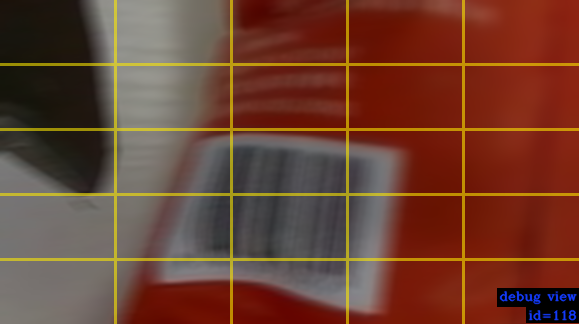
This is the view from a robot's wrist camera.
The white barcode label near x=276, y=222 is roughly 1.1 inches across.
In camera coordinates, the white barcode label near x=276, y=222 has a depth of 7.9 inches.
